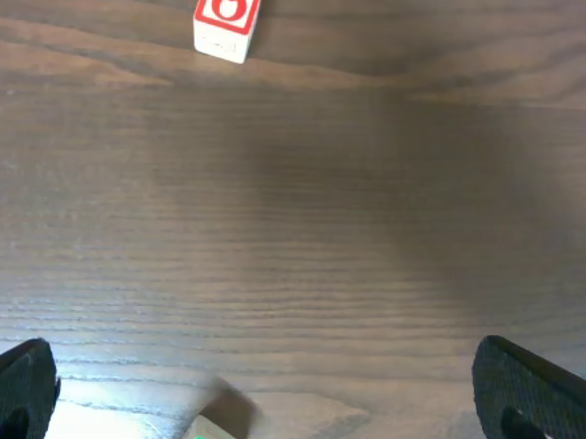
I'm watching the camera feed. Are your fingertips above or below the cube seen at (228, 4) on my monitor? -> In the 2D image, the fingertips are below the cube seen at (228, 4).
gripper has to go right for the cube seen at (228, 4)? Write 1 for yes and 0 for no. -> 0
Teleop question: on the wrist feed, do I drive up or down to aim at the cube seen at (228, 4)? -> Go up.
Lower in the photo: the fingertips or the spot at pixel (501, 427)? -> In the photo, the spot at pixel (501, 427) appears lower than the fingertips.
